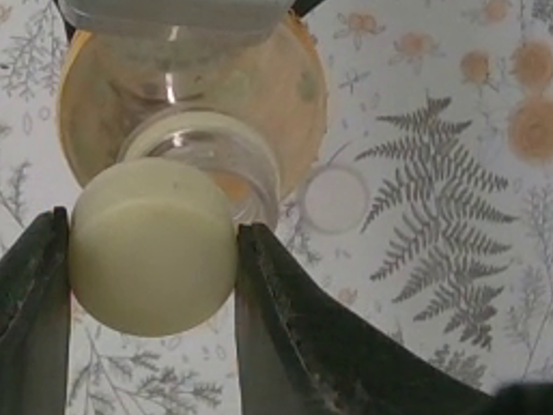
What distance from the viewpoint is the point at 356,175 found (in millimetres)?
518

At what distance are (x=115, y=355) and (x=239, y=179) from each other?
0.216 feet

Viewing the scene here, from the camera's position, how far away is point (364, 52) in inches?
20.21

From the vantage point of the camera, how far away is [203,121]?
15.6 centimetres

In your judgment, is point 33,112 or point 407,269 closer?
point 33,112

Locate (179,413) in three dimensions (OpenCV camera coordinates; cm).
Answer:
(-0.5, 1.0, 4.1)

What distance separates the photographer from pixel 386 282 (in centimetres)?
52.8

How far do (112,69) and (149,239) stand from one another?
1.89 inches

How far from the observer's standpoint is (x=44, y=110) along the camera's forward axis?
18.24 inches

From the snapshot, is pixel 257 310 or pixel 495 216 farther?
pixel 495 216

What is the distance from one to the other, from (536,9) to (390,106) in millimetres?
115

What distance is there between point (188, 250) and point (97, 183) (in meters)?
0.019

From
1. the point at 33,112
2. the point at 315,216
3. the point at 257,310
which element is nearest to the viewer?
the point at 257,310

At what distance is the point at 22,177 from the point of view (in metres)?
0.463

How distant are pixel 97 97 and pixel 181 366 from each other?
0.100m

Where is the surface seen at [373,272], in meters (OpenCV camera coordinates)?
(0.056, 0.038, 0.525)

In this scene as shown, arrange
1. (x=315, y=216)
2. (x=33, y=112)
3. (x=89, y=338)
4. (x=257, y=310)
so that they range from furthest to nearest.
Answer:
(x=315, y=216), (x=33, y=112), (x=257, y=310), (x=89, y=338)

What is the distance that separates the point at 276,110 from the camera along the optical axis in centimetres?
18.0

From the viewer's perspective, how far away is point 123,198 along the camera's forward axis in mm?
134

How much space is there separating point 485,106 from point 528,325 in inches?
5.48

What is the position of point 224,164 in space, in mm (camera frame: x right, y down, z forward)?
(-9, -8, 149)

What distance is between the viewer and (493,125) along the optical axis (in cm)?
54.0
